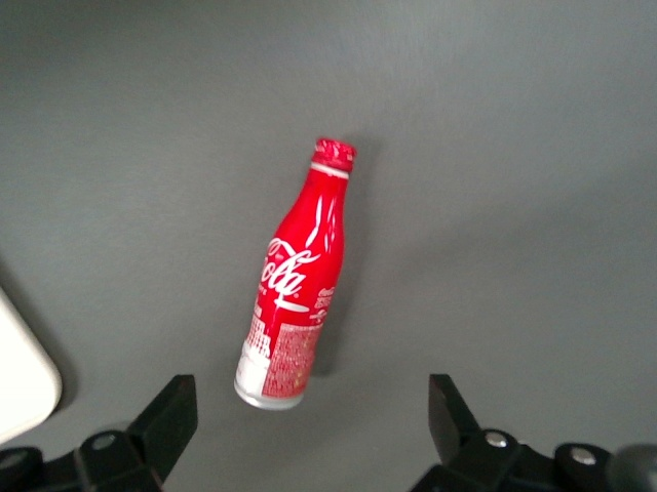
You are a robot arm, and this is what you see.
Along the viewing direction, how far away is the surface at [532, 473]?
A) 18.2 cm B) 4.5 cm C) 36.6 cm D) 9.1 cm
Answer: D)
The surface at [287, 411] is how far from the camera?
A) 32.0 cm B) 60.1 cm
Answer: A)
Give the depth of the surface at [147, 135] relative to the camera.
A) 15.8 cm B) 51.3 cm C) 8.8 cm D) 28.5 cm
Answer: D)
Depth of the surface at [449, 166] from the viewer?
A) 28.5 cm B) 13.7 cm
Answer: A)
